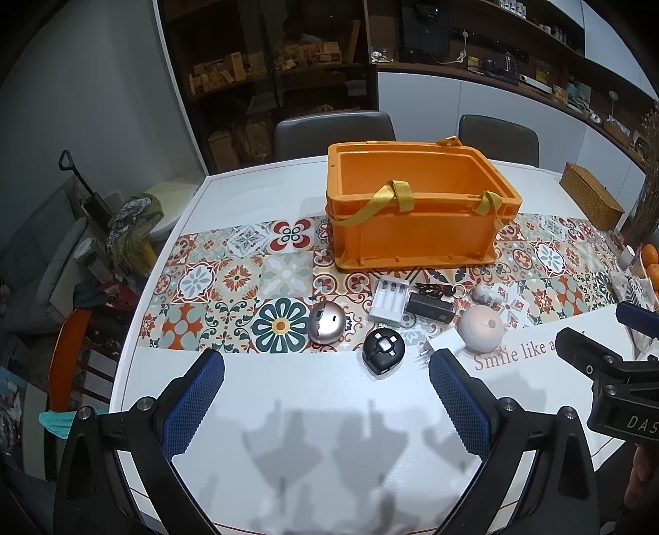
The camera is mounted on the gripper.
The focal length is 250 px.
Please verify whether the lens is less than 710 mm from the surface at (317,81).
no
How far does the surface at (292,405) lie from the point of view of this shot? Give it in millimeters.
297 mm
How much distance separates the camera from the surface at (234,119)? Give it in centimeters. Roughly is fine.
104 cm
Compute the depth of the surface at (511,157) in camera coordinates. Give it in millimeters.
648 mm
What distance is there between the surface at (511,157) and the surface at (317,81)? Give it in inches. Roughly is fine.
48 in
